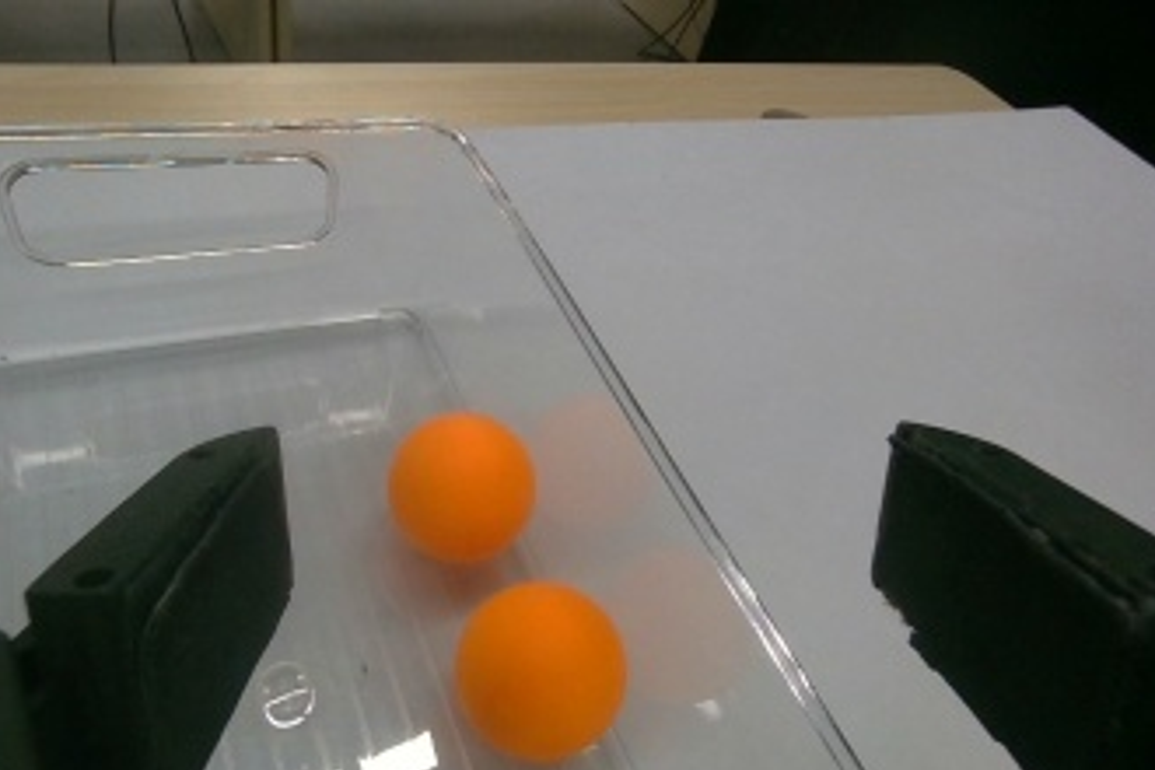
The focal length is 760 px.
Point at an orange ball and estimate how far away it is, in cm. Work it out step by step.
Location: (540, 656)
Endpoints: (501, 593), (579, 750)
Size in the image = sqrt((579 - 501)**2 + (750 - 593)**2) = 175 px
Actual size ~ 3.9 cm
Distance from the camera = focal length * actual size / size in the image = 760 * 3.9 / 175 = 16.9 cm
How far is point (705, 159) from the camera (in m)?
0.40
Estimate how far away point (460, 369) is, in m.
0.27
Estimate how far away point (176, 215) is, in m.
0.29
